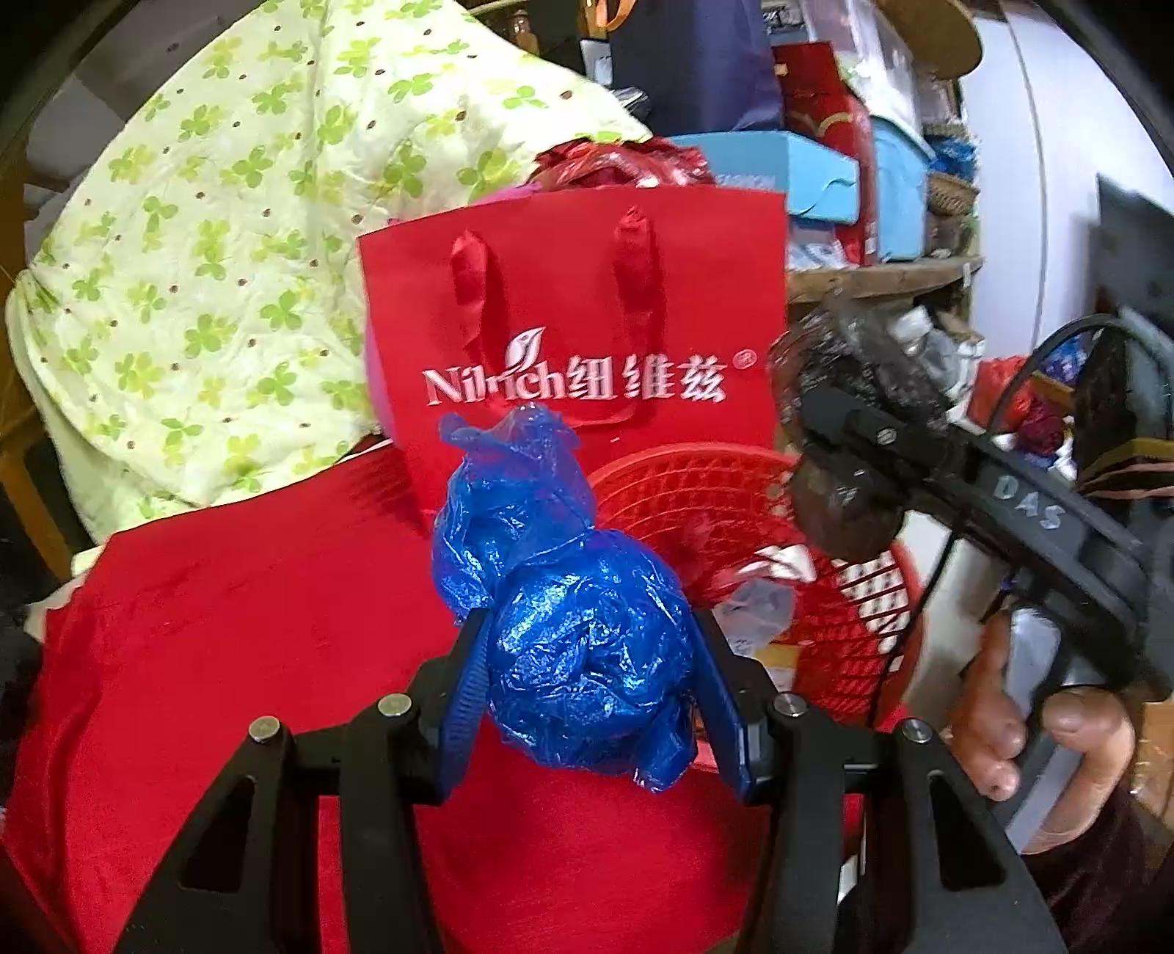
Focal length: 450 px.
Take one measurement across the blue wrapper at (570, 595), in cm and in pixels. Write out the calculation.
Physical size ≈ 4.7 cm
Endpoints: (492, 629), (658, 559)
Size in pixels = √((658 - 492)² + (629 - 559)²) = 180 px
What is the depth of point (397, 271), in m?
0.318
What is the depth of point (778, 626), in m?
0.233
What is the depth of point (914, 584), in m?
0.220
